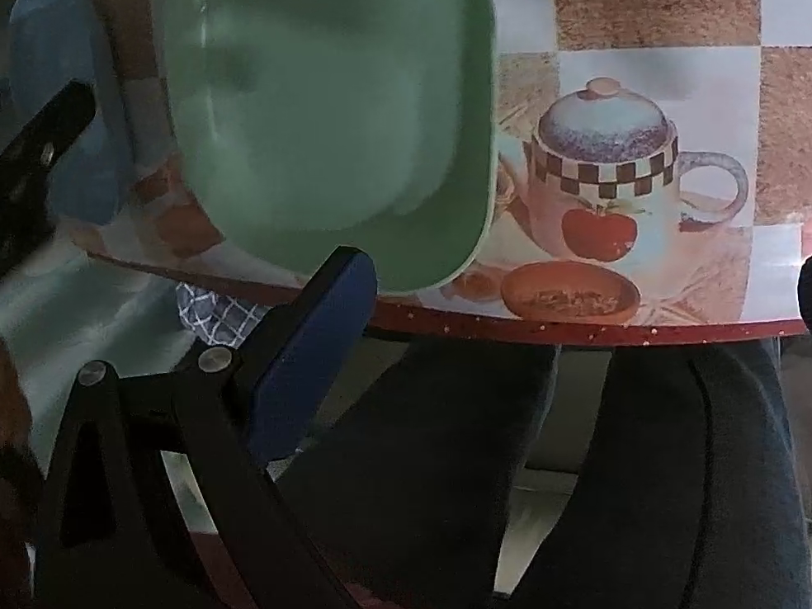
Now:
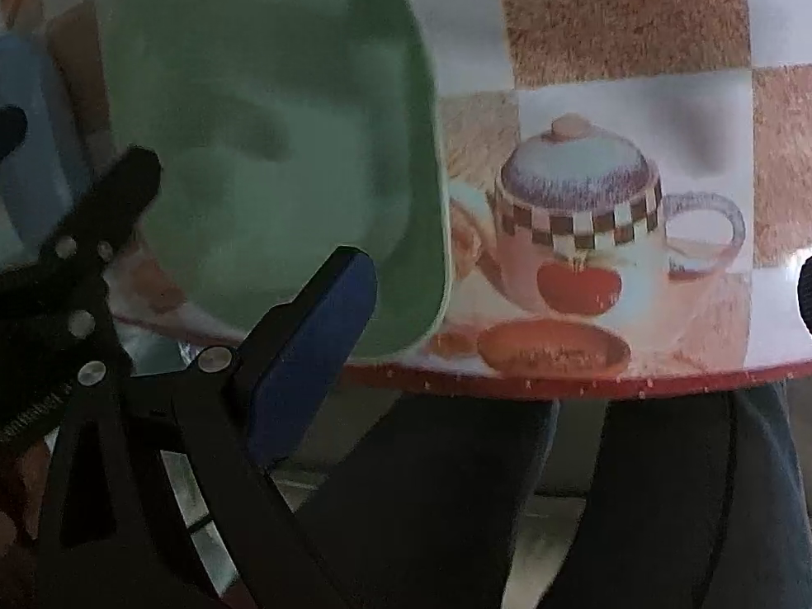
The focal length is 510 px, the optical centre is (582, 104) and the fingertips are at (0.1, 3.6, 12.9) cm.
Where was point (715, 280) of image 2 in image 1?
[720, 233]
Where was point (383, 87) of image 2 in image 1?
[440, 43]
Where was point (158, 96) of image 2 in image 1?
[212, 46]
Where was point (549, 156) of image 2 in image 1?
[582, 111]
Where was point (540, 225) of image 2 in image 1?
[569, 174]
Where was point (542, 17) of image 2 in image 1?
out of view
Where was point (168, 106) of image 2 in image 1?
[222, 55]
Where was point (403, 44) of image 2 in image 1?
[465, 6]
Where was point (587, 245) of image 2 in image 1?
[610, 194]
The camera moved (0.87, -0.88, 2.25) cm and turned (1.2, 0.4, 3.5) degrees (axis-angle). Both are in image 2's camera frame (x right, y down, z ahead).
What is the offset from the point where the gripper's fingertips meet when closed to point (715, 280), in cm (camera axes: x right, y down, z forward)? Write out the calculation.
Same point in image 1: (720, 233)
Lens distortion: too large to triangulate
Depth by eye: about 15.1 cm
Right of the camera: about 4.2 cm
Down from the camera: about 5.6 cm
Offset = (right, down, depth) - fingertips = (4.2, 5.6, 15.1) - (0.1, 3.6, 12.9) = (4.1, 2.0, 2.2) cm
Would closing now pinch that exact spot? no
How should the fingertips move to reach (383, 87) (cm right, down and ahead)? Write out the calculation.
Same point in image 1: (440, 43)
Lens distortion: too large to triangulate
Depth by eye: about 14.4 cm
Right of the camera: about -5.9 cm
Down from the camera: about -0.5 cm
Offset = (right, down, depth) - fingertips = (-5.9, -0.5, 14.4) - (0.1, 3.6, 12.9) = (-6.0, -4.1, 1.5) cm
Would closing now pinch that exact spot? no
